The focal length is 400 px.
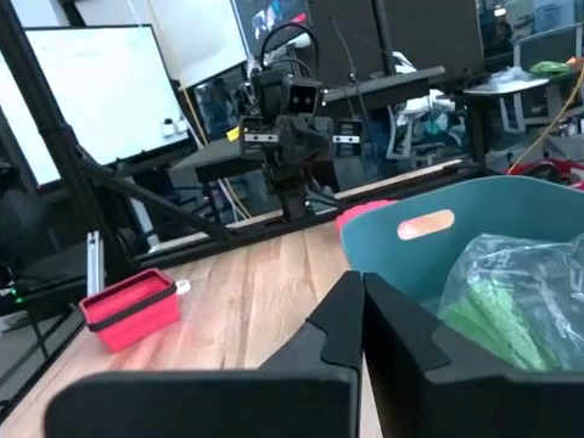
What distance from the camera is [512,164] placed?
309.1 centimetres

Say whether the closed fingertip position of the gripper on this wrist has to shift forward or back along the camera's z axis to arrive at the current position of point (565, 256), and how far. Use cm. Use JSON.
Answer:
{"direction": "forward", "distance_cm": 15.6}

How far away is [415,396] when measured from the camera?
2.33 inches

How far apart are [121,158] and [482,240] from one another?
10.013ft

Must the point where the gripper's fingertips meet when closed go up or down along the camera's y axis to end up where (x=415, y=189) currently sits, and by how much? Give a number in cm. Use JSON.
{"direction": "up", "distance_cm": 7.8}

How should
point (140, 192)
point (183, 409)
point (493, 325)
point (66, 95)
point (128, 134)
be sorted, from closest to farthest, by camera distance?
1. point (183, 409)
2. point (493, 325)
3. point (140, 192)
4. point (66, 95)
5. point (128, 134)

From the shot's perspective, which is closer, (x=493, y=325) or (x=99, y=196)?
(x=493, y=325)

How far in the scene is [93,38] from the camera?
2.903 m

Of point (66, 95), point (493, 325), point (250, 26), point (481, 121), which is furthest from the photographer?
point (66, 95)

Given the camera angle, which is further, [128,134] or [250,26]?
[128,134]

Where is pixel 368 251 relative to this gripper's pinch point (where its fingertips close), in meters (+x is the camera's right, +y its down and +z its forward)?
(0.055, 0.013, 0.275)

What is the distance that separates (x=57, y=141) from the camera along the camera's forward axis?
2.314ft

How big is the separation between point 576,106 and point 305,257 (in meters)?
3.287

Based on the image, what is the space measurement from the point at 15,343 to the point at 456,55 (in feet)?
12.739

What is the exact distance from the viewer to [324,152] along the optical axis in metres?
0.573

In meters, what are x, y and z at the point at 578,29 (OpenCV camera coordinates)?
(2.072, -1.372, 2.660)

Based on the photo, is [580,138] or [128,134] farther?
[580,138]

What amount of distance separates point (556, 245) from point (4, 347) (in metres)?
3.369

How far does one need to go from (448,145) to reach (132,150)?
2490 millimetres

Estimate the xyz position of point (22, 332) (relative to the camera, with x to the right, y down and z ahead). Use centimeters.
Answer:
(-188.5, 80.1, 291.4)

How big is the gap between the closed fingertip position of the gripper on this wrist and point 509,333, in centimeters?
20.8

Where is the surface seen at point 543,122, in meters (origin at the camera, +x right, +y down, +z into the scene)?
(2.060, -0.794, 3.045)

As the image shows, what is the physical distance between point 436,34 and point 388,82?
2.518 m

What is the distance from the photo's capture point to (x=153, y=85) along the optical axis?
126.08 inches

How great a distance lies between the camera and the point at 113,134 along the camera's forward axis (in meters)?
2.961

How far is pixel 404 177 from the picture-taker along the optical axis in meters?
0.915

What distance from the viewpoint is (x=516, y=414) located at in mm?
34
